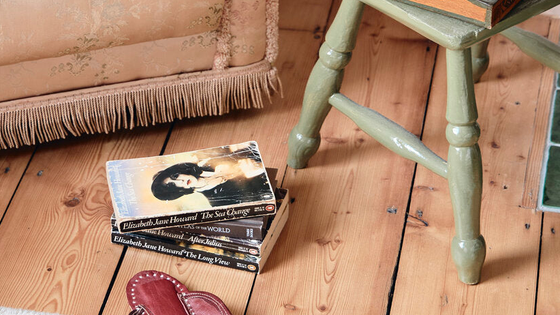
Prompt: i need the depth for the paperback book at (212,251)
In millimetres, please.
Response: 1614

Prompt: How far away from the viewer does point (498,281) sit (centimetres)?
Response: 158.6

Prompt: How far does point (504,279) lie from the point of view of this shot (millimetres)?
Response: 1587

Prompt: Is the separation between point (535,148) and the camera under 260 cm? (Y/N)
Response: Y

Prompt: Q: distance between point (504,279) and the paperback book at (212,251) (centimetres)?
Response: 32.1

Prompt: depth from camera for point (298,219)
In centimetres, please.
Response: 168.0

